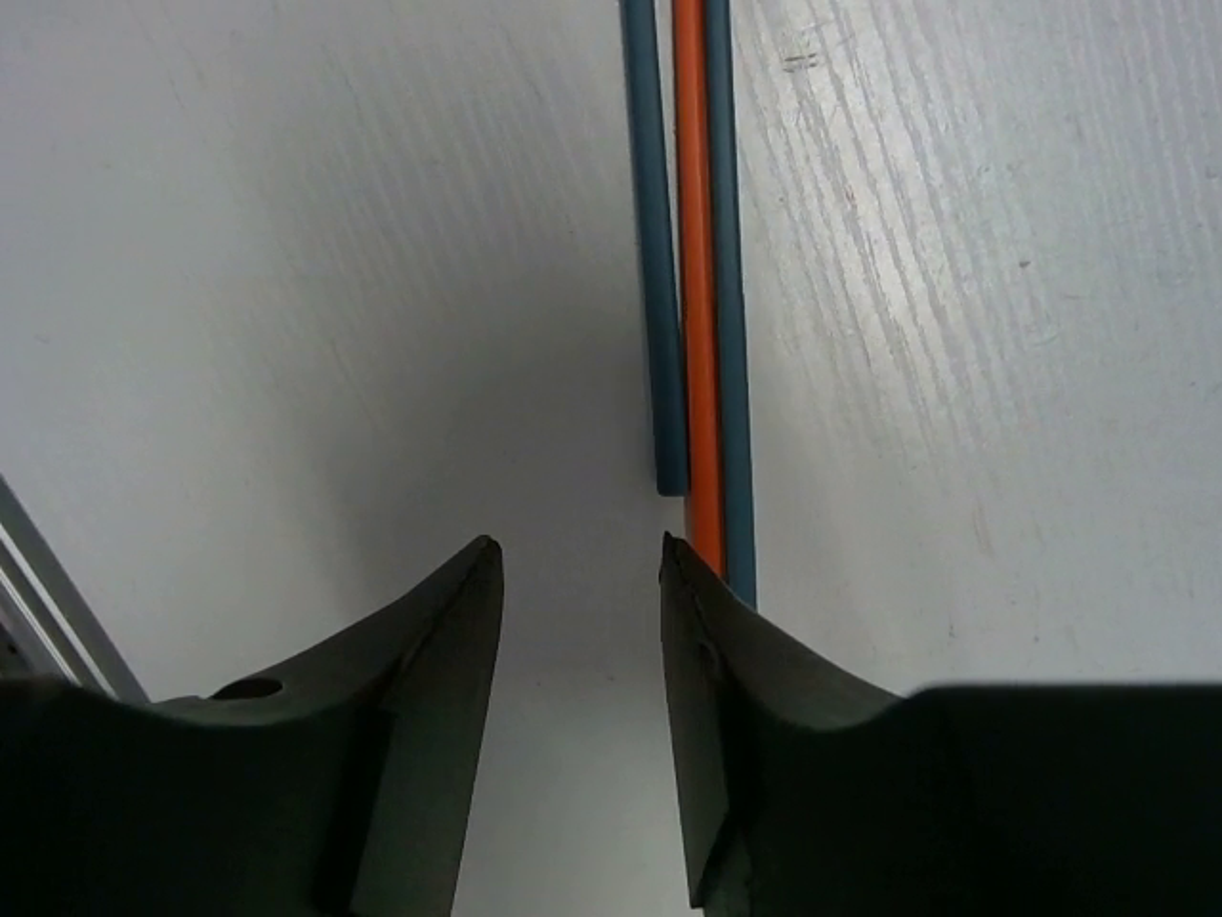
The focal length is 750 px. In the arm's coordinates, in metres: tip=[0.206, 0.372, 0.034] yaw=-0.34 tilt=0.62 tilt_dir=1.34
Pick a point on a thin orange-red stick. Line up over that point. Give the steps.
Thin orange-red stick: pixel (707, 533)
Spot straight below the gripper: (590, 521)
Gap right in the image: about 0.027 m
Gap up in the image: about -0.001 m
Image right, in the arm's axes = (cos(yaw), sin(yaw)) = (cos(-0.34), sin(-0.34)) = (0.943, -0.333)
Image up, in the arm's axes = (-sin(yaw), cos(yaw)) = (0.333, 0.943)
Move = gap right * image right + gap up * image up = 0.027 * (0.943, -0.333) + (-0.001) * (0.333, 0.943) = (0.025, -0.010) m
Target = tip + move = (0.206, 0.372) + (0.025, -0.010) = (0.231, 0.362) m
Length of the move = sqrt(0.025^2 + (-0.010)^2) = 0.027 m
Lined up already (within 0.02 m)? 0.027 >= 0.02, so no
